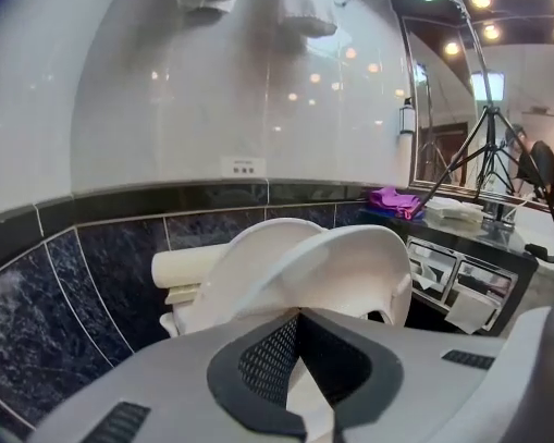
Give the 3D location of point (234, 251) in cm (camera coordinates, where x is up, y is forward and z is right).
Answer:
(-3.8, 20.4, -5.4)

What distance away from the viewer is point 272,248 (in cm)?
23.0

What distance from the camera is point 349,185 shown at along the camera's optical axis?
1.626 feet

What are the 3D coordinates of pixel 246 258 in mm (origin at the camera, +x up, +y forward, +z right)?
(-48, 213, -40)

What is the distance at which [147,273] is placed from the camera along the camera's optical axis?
1.097 feet

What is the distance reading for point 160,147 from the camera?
11.50 inches

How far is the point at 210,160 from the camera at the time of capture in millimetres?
337

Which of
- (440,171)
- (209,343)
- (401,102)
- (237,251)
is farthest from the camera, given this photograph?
(440,171)

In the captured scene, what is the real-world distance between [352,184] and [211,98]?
18.06 inches

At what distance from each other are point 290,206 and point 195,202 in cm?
22.9

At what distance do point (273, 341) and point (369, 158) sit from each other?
61.0 cm

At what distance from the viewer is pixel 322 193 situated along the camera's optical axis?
1.515 ft

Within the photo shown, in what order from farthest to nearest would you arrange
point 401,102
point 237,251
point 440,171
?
point 440,171
point 401,102
point 237,251

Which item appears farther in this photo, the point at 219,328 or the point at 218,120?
the point at 218,120

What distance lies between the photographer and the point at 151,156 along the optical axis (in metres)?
0.290

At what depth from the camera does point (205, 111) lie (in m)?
0.305

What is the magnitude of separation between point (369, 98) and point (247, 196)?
1.777 feet

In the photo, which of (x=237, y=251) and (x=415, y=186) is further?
(x=415, y=186)

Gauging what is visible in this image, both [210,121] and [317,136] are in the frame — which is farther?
[317,136]

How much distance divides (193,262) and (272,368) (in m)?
0.281

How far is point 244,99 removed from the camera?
326 millimetres

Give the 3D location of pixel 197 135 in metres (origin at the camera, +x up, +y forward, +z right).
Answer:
(0.180, 0.314, -0.170)

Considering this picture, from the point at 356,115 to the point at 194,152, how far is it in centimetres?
48.6
